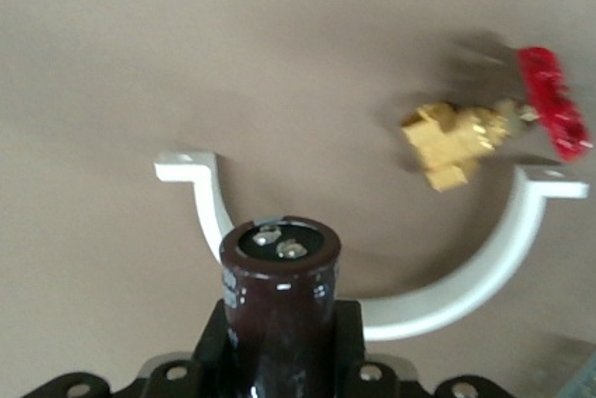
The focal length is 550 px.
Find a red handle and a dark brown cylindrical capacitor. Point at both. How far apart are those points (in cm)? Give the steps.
Red handle: pixel (551, 100), depth ≈ 21.3 cm
Dark brown cylindrical capacitor: pixel (277, 280), depth ≈ 12.4 cm
Offset in the image plane ≈ 11.1 cm
Depth offset = 21.3 - 12.4 = 8.9 cm
Total distance = sqrt(offset in the image plane^2 + depth offset^2) = sqrt(11.1^2 + 8.9^2) = 14.2 cm
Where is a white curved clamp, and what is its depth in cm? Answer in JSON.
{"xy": [457, 293], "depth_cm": 27.1}
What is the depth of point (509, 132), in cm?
23.6
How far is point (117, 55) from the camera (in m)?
0.264
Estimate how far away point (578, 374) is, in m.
0.298
